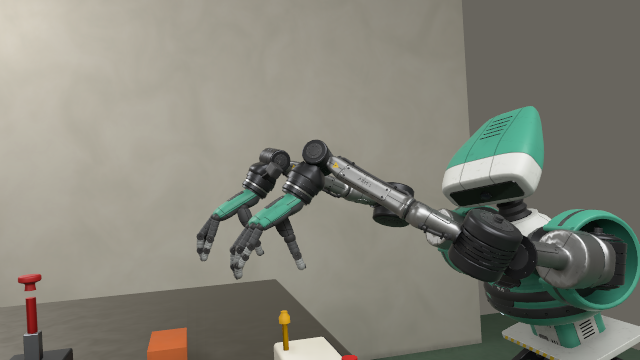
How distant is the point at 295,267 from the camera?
3.259 m

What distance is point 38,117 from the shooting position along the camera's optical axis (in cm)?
290.1

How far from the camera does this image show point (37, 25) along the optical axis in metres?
2.909

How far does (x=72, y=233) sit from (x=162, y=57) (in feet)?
3.805

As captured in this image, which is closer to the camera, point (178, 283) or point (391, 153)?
point (178, 283)

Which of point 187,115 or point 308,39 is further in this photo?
point 308,39

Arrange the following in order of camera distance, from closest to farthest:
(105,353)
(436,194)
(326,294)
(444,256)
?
(105,353), (444,256), (326,294), (436,194)

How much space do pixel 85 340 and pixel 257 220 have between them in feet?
1.981

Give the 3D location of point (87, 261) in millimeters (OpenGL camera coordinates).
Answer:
(-1347, -472, -2950)

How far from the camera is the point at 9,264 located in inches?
112.13

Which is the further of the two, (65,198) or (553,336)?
(65,198)

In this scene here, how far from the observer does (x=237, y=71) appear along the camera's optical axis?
3.192 metres

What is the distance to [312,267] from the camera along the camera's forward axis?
3.288 m

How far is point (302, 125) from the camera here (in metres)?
3.290

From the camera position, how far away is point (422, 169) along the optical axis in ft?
11.477

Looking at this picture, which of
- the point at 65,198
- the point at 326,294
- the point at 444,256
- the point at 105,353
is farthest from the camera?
the point at 326,294

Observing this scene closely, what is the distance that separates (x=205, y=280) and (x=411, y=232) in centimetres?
139.3

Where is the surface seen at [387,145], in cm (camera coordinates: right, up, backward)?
(45.5, 23.3, -343.7)

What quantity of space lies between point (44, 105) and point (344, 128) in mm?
1796

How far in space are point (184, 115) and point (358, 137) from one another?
1.123 m

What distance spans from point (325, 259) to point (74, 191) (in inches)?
61.64

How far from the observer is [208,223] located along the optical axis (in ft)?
3.524

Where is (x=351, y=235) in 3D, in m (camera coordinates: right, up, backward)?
(0.208, -0.366, -3.359)
